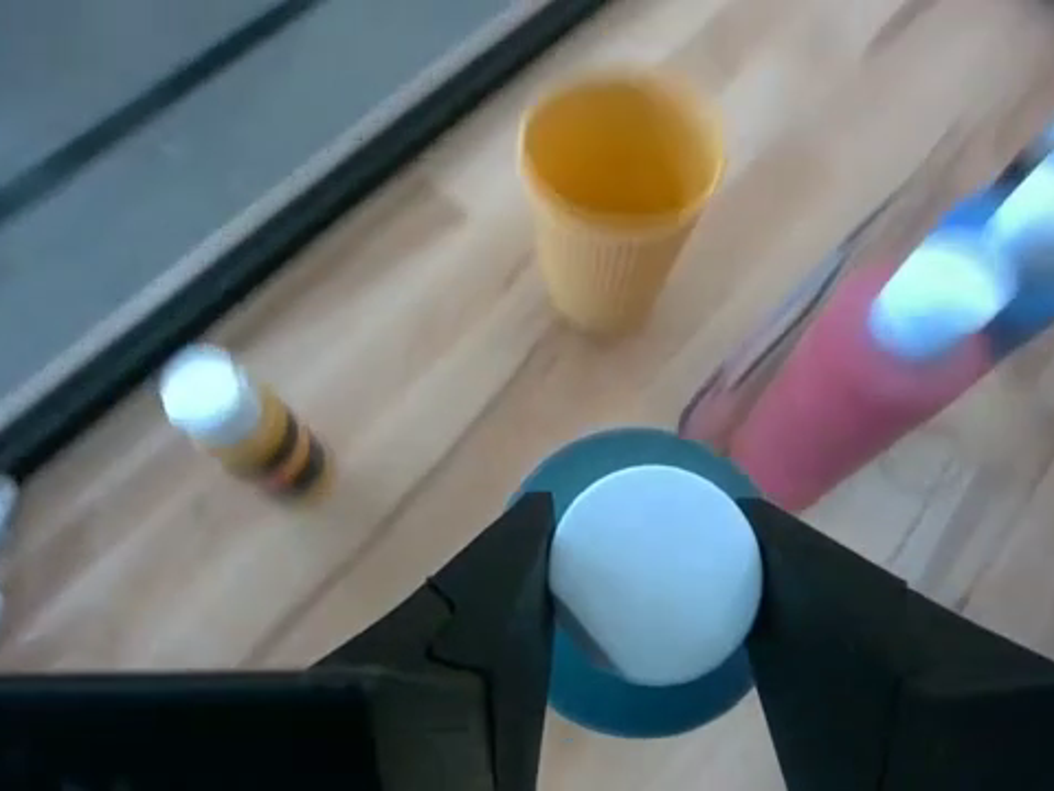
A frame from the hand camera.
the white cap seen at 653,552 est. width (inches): 1.0
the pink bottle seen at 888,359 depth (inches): 8.2
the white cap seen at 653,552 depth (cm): 8.8
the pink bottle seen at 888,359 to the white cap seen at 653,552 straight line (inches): 5.8
